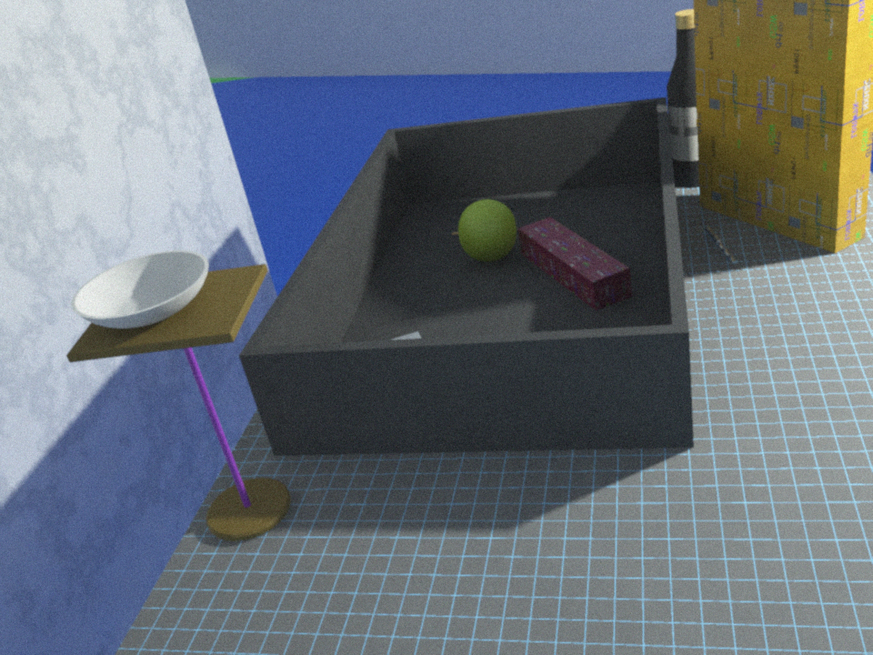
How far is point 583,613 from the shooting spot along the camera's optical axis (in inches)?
25.42

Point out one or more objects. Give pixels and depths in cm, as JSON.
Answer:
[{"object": "bowl", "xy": [142, 289], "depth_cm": 72.4}]

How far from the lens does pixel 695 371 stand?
870mm

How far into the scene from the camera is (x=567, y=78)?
4.66m

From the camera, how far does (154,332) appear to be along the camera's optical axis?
66.7cm

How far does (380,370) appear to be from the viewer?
795 millimetres

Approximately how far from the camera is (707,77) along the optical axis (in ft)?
3.52

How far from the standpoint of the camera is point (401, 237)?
1257mm

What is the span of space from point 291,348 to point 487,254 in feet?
1.24

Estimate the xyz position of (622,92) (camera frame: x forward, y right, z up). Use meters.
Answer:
(4.304, 0.904, 1.143)

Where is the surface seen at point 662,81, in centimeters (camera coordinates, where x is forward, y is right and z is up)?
(433.6, 110.7, 120.5)

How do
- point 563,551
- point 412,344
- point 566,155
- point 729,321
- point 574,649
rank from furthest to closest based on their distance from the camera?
point 566,155, point 729,321, point 412,344, point 563,551, point 574,649

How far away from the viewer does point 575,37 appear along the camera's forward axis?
462.3 centimetres

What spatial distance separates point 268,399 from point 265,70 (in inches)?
214.20

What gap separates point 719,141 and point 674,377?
1.554 feet

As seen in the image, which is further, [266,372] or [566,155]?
[566,155]

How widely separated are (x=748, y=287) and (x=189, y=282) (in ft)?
2.00

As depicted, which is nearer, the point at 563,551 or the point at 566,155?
the point at 563,551
